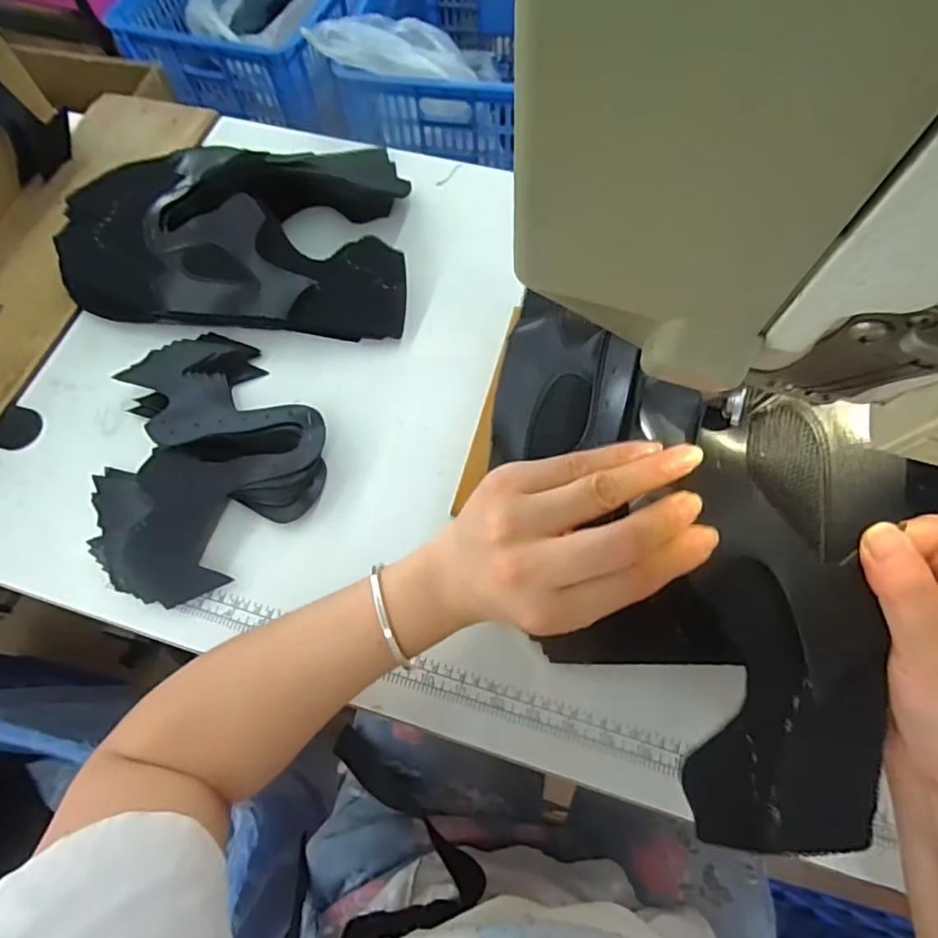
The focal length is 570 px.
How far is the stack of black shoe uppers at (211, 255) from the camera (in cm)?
52.2
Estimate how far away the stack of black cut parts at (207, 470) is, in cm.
45.9
